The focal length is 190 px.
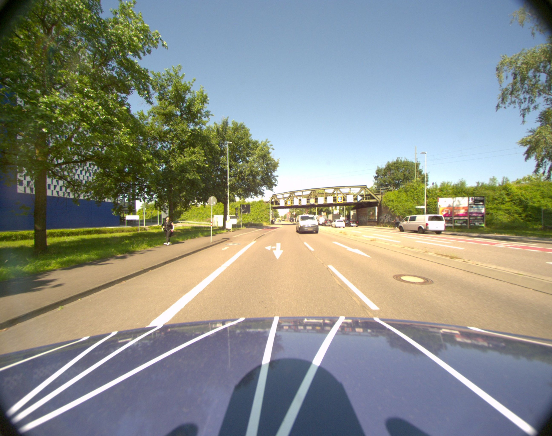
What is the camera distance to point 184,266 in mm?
7164

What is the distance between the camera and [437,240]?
46.6 feet

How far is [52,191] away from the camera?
26.9 metres

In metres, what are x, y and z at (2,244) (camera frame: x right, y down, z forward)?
(-16.48, 1.46, 11.65)

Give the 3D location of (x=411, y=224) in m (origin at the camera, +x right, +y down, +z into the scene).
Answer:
(14.83, 0.50, 21.42)

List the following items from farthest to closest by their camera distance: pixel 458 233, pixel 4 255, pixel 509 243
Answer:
pixel 458 233 > pixel 509 243 > pixel 4 255

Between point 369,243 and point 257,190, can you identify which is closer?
point 369,243

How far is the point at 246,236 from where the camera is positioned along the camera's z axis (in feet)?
57.8

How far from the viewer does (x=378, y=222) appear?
124 ft

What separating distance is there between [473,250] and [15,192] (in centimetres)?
4343

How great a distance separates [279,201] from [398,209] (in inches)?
1112

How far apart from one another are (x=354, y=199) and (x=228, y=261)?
3863 cm

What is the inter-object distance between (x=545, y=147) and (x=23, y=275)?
25127 mm

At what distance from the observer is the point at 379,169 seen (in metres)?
53.9

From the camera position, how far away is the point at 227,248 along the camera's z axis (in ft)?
37.0

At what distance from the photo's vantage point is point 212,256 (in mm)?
8766

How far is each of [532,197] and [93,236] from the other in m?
48.8

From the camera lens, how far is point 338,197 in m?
42.8

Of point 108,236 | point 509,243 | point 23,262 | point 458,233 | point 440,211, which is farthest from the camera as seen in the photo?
point 440,211

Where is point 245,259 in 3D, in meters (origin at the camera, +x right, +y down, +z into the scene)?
(-1.29, 1.63, 8.03)

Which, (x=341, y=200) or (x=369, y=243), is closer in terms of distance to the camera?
(x=369, y=243)

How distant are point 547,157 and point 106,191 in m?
30.0

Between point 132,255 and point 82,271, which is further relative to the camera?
point 132,255
